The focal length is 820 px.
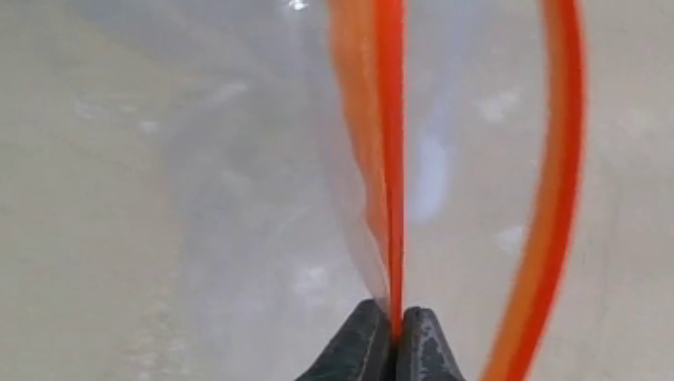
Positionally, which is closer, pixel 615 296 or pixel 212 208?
pixel 615 296

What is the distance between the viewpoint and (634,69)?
0.406 m

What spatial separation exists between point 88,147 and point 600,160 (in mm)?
267

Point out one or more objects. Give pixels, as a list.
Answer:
- zipper (385,4)

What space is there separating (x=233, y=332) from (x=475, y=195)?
14.6 centimetres

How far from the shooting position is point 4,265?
45.9 centimetres

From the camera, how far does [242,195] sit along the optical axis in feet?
1.439

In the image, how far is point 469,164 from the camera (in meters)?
0.421

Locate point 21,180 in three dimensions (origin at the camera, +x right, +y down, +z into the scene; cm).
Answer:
(-16.4, -0.6, 45.5)

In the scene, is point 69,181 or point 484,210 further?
point 69,181

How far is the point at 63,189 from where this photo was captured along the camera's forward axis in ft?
1.484

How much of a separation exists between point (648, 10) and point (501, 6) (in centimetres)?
7.5

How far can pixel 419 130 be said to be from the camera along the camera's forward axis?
16.70 inches

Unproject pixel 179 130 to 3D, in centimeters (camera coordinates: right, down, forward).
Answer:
(-8.0, -3.2, 44.2)

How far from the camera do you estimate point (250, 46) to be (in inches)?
17.11

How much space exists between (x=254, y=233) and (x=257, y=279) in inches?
0.95

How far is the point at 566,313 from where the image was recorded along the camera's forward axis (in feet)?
1.368
